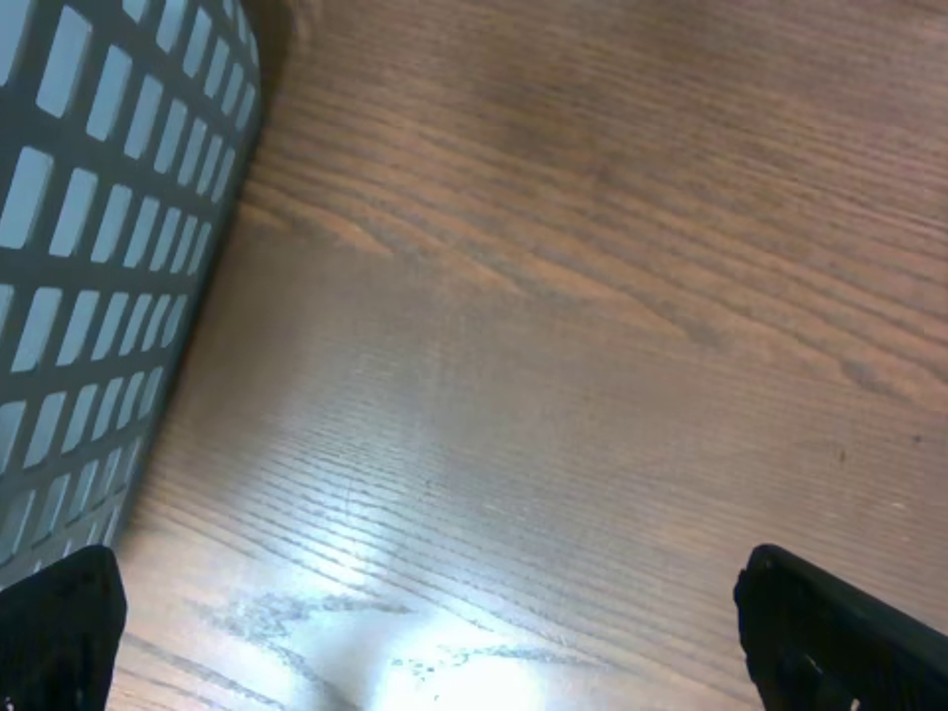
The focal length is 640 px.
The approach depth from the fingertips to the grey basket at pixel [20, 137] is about 9.6 cm.
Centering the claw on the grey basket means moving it 10.0 cm left and 5.2 cm up.
